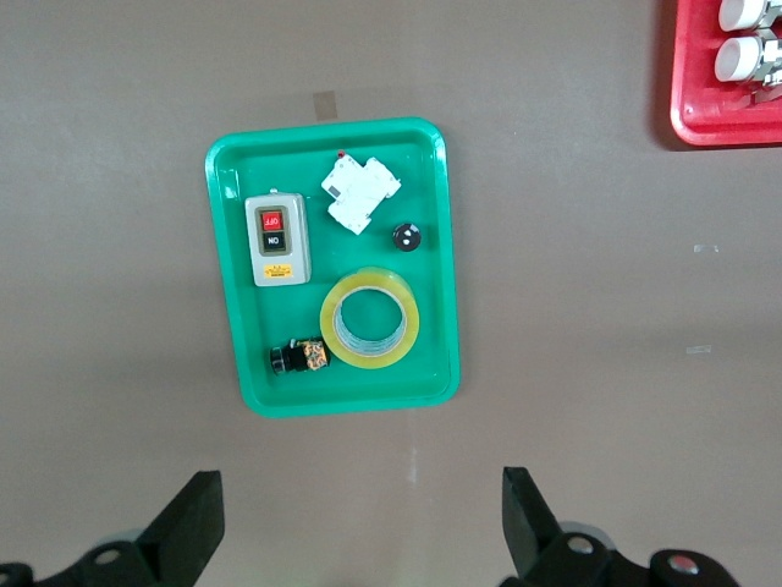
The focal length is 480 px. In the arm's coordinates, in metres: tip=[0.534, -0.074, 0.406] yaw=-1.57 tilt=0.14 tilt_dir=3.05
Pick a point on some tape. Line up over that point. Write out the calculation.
Tape: pixel (362, 354)
Spot straight below the gripper: (389, 280)
Offset right in the picture: about -0.033 m
Offset up in the picture: about -0.087 m
Picture right, in the arm's axes = (cos(yaw), sin(yaw)) = (cos(-1.57), sin(-1.57)) = (0.001, -1.000)
Picture up, in the arm's axes = (-sin(yaw), cos(yaw)) = (1.000, 0.001)
Move = offset right * picture right + offset up * picture up = -0.033 * (0.001, -1.000) + (-0.087) * (1.000, 0.001) = (-0.087, 0.033) m
Goal = tip + move = (0.534, -0.074) + (-0.087, 0.033) = (0.447, -0.041) m
Length of the move = sqrt((-0.087)^2 + 0.033^2) = 0.093 m
Lined up before the move (within 0.02 m)? 0.093 >= 0.02, so no
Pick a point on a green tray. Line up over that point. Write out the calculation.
Green tray: pixel (288, 159)
Spot straight below the gripper: (389, 280)
Offset right in the picture: about -0.112 m
Offset up in the picture: about 0.132 m
Picture right, in the arm's axes = (cos(yaw), sin(yaw)) = (cos(-1.57), sin(-1.57)) = (0.001, -1.000)
Picture up, in the arm's axes = (-sin(yaw), cos(yaw)) = (1.000, 0.001)
Move = offset right * picture right + offset up * picture up = -0.112 * (0.001, -1.000) + 0.132 * (1.000, 0.001) = (0.132, 0.112) m
Goal = tip + move = (0.534, -0.074) + (0.132, 0.112) = (0.666, 0.038) m
Length of the move = sqrt(0.132^2 + 0.112^2) = 0.173 m
Lined up before the move (within 0.02 m)? 0.173 >= 0.02, so no
